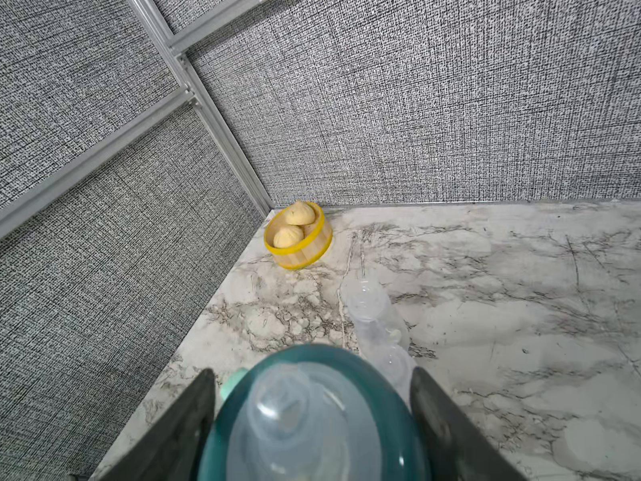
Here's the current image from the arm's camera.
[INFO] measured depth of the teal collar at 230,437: 7.6 cm
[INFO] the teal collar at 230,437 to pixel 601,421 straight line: 43.3 cm
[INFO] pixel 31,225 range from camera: 47.4 cm
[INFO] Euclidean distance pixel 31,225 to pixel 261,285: 44.5 cm
